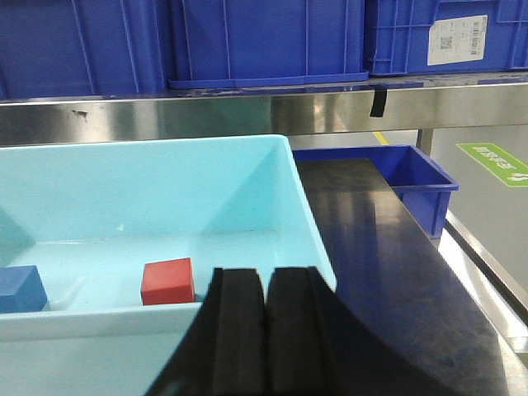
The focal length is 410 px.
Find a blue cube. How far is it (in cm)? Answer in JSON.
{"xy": [21, 289], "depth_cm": 29.0}
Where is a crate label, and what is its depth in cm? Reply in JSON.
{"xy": [455, 40], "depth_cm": 70.5}
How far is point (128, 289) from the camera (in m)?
0.334
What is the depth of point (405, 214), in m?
0.438
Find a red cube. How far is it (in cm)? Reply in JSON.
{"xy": [167, 281], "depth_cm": 29.2}
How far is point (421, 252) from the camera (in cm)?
37.1
